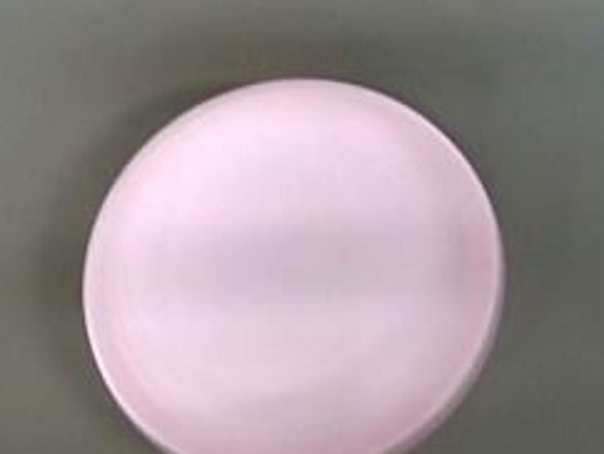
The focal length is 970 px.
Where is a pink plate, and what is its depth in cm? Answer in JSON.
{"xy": [293, 283], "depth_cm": 48.1}
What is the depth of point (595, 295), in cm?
50.4
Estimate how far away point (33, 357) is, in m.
0.481
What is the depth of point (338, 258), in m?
0.480
